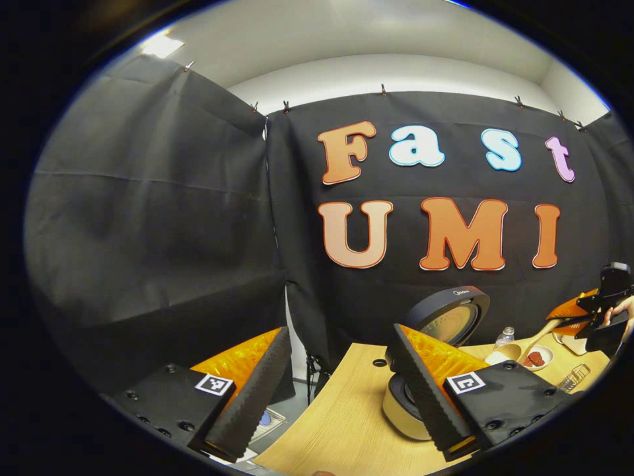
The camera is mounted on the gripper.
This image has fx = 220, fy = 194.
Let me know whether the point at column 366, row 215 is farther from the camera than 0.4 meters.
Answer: Yes
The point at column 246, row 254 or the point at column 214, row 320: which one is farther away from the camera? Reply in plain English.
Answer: The point at column 246, row 254 is the farther one.
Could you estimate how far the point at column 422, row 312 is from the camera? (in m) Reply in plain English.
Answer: Somewhere near 0.307 meters.
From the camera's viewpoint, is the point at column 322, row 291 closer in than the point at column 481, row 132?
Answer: No
